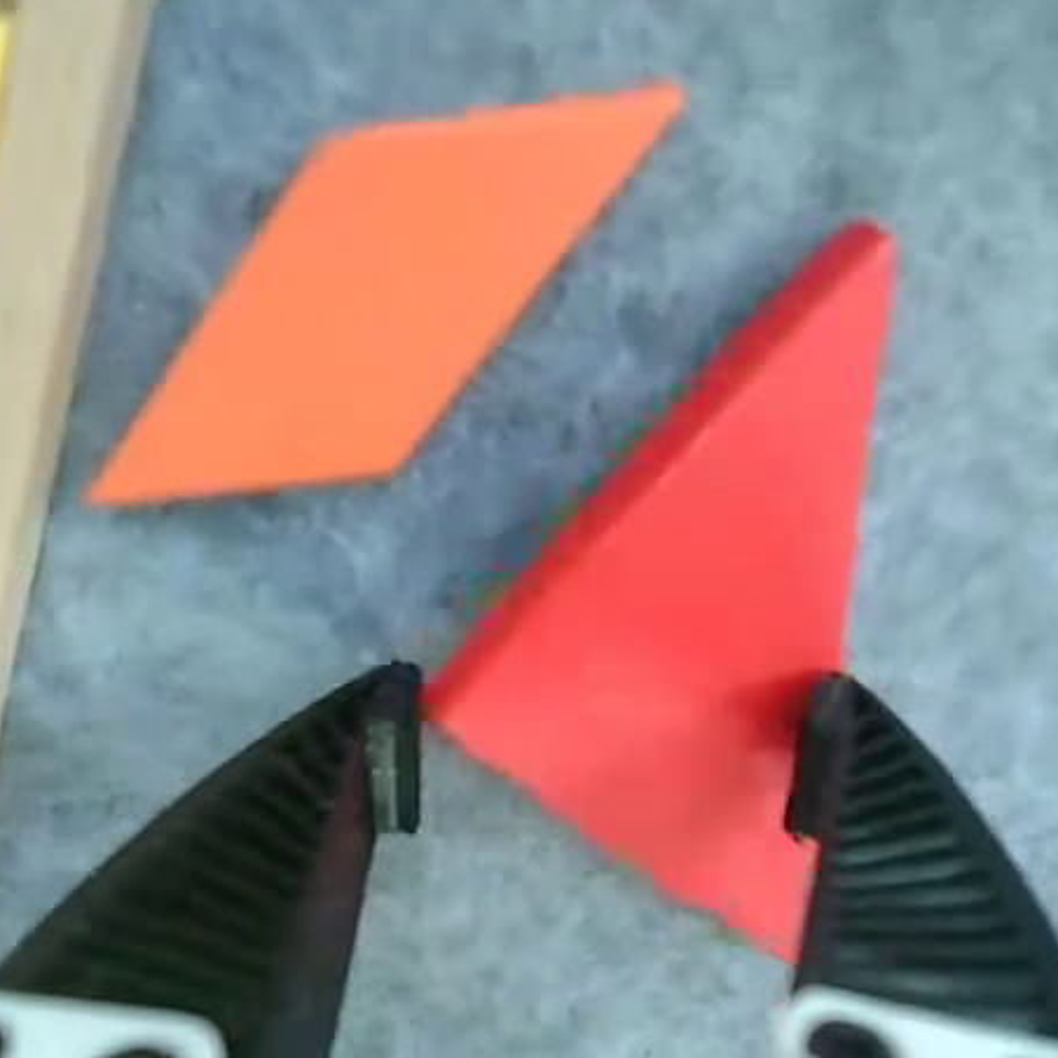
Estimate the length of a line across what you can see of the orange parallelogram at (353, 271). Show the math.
Real span ≈ 2.5 cm
Edges: (273, 208), (475, 367)
Span in the image = √((475 - 273)² + (367 - 208)²) = 257 px
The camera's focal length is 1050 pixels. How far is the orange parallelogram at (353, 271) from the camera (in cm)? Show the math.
Depth = focal length × real span / span in the image = 1050 × 2.5 / 257 = 10.2 cm
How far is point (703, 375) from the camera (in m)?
0.116
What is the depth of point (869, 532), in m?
0.123
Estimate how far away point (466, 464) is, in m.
0.121
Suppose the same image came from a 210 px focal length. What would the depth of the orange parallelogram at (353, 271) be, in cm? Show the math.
Depth = focal length × real span / span in the image = 210 × 2.5 / 257 = 2.0 cm
